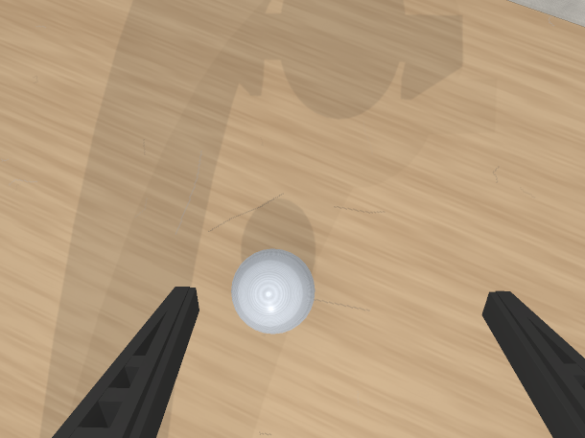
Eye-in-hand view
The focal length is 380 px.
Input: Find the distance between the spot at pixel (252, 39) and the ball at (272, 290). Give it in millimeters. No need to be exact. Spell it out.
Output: One hundred forty millimetres
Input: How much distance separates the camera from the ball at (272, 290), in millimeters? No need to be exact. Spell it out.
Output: One hundred fifty-six millimetres
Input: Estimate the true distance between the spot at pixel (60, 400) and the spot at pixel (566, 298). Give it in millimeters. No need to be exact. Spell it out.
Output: Two hundred fifty-eight millimetres
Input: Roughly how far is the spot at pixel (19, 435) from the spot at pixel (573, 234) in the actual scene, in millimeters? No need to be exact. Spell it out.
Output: Two hundred ninety-seven millimetres
